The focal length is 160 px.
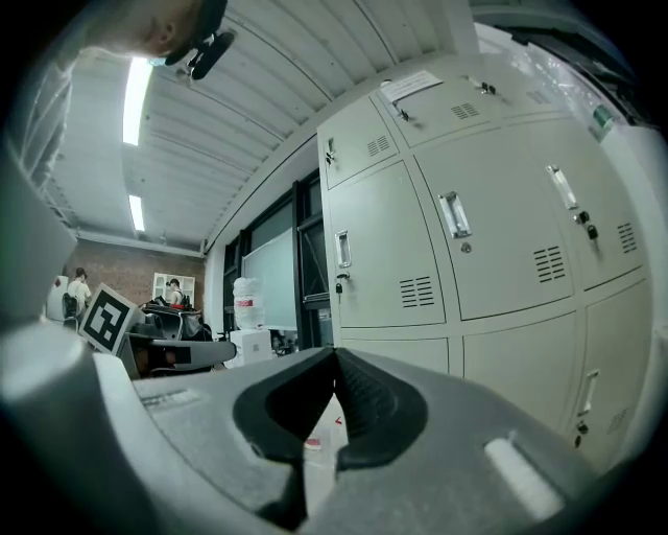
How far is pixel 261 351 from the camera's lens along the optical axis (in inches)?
47.21

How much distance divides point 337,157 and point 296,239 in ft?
4.04

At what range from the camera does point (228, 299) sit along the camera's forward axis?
2.98 metres

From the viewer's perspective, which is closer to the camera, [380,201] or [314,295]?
[380,201]

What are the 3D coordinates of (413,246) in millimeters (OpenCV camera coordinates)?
(179, -52, 337)

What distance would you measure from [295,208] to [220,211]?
2012 millimetres

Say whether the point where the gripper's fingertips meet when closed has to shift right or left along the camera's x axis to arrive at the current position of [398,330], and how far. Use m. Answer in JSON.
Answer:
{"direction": "right", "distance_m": 0.151}

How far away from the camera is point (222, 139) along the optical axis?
1305 mm

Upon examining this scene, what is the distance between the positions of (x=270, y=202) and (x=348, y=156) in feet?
7.03

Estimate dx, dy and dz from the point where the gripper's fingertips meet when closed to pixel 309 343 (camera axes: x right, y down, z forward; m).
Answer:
(-0.252, 0.686, 1.363)

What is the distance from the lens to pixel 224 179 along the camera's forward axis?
190.8cm

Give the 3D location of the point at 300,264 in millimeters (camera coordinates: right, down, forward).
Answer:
(-369, -40, 1614)

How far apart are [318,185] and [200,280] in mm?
3903

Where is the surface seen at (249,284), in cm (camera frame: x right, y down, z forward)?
(-77.0, 14.4, 131.5)

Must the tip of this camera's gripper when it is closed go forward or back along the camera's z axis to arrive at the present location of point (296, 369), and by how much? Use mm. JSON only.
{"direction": "back", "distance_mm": 33}

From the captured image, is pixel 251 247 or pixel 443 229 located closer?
pixel 443 229

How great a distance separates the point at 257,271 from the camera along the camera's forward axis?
234.6cm

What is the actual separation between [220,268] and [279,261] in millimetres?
2220

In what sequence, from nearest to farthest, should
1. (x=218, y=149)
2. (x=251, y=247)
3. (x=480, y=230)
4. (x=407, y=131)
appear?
(x=480, y=230) < (x=407, y=131) < (x=218, y=149) < (x=251, y=247)

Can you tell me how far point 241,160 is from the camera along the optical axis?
1694mm

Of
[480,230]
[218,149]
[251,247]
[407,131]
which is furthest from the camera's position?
[251,247]

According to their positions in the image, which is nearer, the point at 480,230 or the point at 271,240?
the point at 480,230

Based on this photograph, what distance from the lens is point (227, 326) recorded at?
113.52 inches

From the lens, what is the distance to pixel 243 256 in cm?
273.9

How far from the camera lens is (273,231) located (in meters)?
2.27

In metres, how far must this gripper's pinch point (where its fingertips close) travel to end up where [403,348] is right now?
0.30

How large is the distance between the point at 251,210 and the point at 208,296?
2.35 metres
